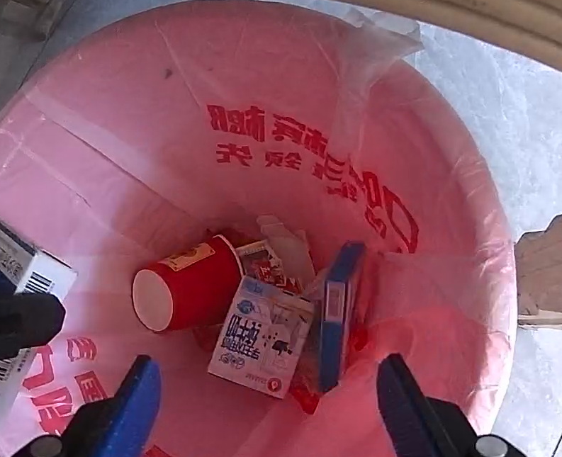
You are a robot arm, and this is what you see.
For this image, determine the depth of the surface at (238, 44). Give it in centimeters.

I'd say 18.4 centimeters.

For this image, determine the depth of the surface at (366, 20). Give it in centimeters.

I'd say 15.4 centimeters.

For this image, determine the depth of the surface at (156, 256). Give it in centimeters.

I'd say 35.5 centimeters.

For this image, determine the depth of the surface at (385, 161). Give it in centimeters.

I'd say 19.7 centimeters.

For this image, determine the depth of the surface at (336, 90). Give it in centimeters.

I'd say 18.2 centimeters.

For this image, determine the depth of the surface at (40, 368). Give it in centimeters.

I'd say 21.1 centimeters.

